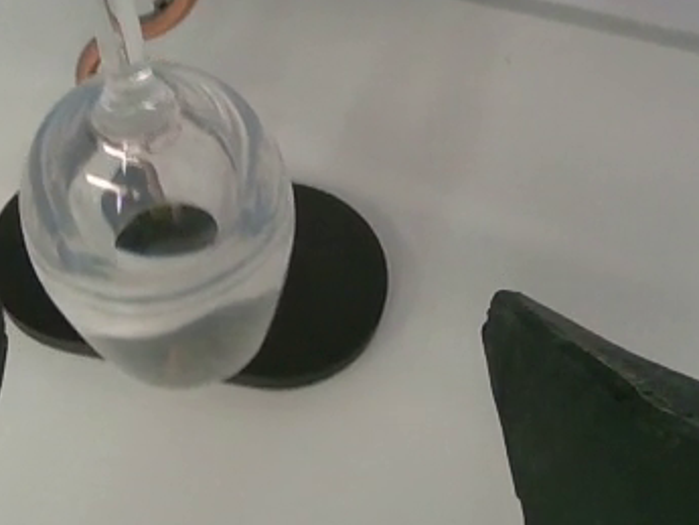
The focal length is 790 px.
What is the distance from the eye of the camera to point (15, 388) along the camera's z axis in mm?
396

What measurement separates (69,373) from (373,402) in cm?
15.8

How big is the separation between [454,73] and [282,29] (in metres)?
0.123

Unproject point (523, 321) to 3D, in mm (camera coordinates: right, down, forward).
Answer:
(28, 9, 134)

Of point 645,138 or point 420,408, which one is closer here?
point 420,408

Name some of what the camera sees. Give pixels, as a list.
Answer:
- wine glass [157,228]

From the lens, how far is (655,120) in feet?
1.734

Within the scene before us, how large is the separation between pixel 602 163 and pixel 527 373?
40.3 centimetres

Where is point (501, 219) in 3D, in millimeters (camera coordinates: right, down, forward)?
(88, -25, 477)

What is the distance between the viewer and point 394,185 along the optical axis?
48.4 cm

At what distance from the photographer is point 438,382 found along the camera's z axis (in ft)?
1.378

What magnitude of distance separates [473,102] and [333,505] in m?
0.276

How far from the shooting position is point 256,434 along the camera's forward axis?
0.396 meters

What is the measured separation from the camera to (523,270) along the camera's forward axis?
0.461 meters

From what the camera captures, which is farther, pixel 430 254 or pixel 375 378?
pixel 430 254

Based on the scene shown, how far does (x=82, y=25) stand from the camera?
21.07 inches

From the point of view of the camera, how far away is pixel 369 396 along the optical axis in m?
0.412

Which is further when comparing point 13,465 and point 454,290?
point 454,290
